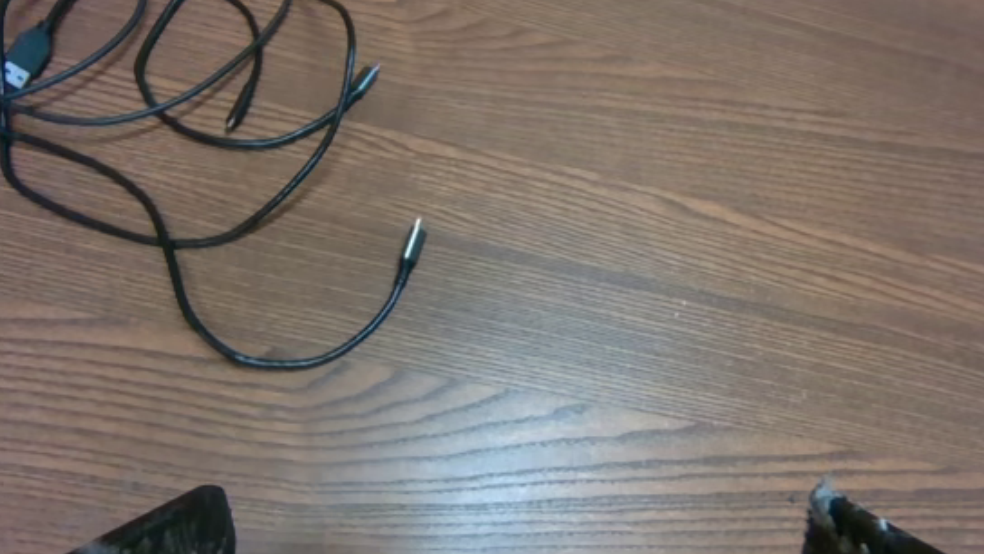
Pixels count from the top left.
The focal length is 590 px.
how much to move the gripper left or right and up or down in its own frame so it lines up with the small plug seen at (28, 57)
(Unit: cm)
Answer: Left 30.4 cm and up 5.7 cm
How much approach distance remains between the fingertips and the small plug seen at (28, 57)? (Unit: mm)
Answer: ~316 mm
